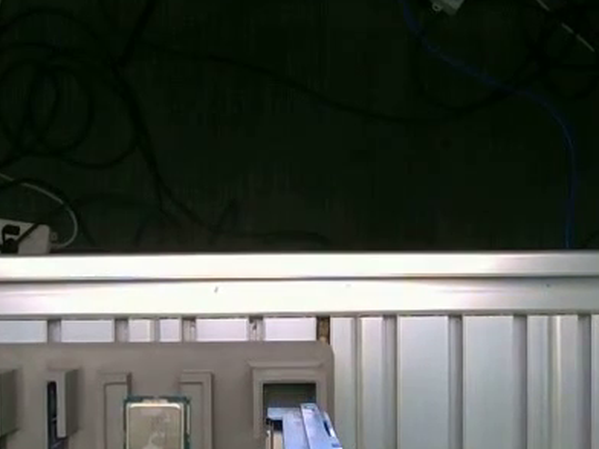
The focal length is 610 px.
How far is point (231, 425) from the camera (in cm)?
34.5
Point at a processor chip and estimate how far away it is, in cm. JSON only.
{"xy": [156, 422], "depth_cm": 33.4}
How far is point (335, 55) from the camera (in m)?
1.165
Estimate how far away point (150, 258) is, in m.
0.353
